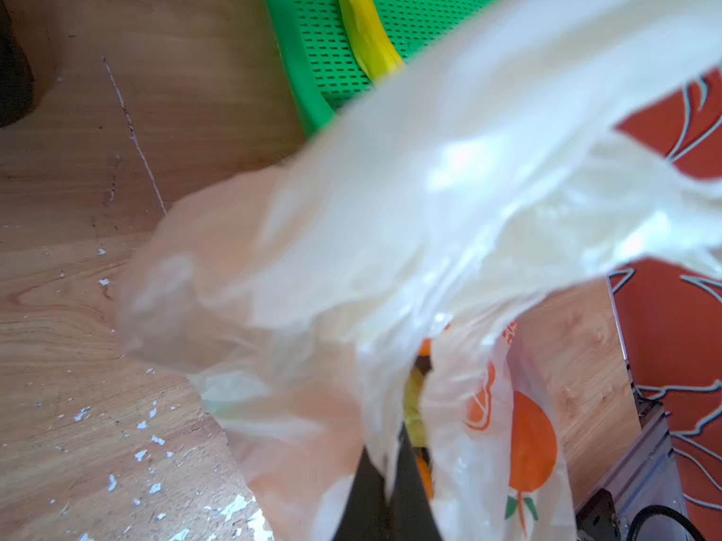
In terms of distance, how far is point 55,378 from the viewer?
8.18 inches

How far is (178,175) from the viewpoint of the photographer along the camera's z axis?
24.1 centimetres

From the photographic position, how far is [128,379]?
0.22 m

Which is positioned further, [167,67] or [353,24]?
[353,24]

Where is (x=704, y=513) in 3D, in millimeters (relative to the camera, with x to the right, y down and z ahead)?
(583, 386, 509)

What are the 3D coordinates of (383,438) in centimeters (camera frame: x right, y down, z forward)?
(0.6, 4.0, 8.4)

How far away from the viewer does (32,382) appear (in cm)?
20.4

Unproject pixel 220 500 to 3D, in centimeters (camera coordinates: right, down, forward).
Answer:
(-9.7, 15.1, 23.9)

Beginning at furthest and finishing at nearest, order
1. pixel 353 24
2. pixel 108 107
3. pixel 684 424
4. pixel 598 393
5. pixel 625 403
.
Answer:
pixel 684 424, pixel 625 403, pixel 598 393, pixel 353 24, pixel 108 107

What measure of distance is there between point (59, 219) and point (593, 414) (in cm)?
60.0

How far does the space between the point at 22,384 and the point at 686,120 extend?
74.2 cm

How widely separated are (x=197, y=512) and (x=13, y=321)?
15.8 cm

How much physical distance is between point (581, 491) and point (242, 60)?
597 mm

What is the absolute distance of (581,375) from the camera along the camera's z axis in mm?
425

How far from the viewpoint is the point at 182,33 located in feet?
0.81

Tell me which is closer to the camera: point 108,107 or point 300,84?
point 300,84

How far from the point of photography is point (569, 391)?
0.41 meters

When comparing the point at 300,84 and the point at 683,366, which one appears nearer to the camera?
the point at 300,84

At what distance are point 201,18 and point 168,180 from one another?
0.418 ft

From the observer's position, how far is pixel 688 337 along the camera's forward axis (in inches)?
18.47

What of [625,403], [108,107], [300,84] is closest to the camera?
[300,84]

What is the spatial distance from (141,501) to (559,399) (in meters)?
0.44

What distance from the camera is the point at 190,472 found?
0.23 metres
